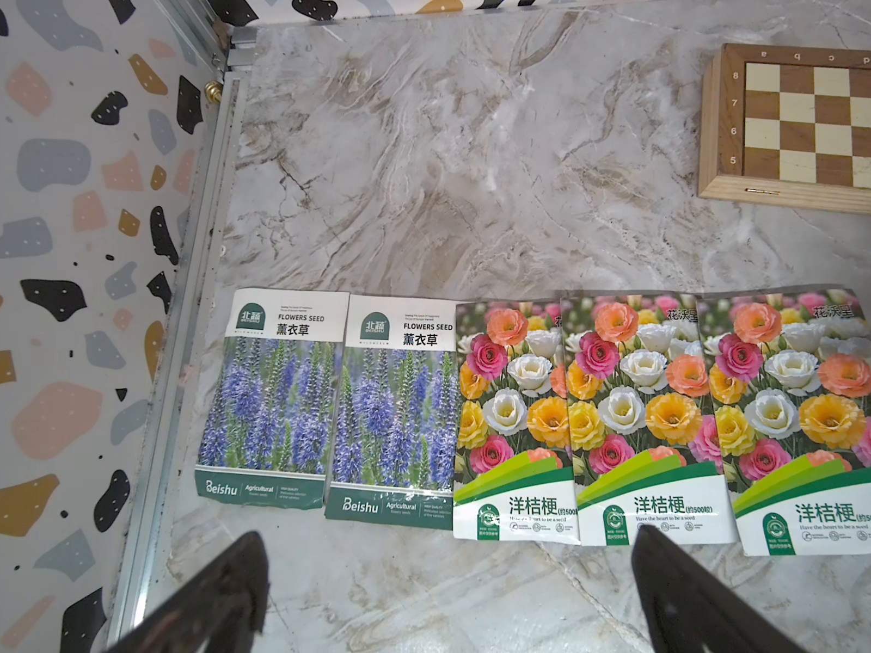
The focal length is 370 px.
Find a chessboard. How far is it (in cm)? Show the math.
Pixel: (836, 130)
Edges: (838, 210), (847, 50)
Size in the image = sqrt((847 - 838)**2 + (210 - 50)**2) = 160 px
True size ~ 13.1 cm
Depth = focal length * true size / size in the image = 370 * 13.1 / 160 = 30.3 cm
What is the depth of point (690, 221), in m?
0.315
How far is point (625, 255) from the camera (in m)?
0.313
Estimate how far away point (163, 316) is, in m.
0.387
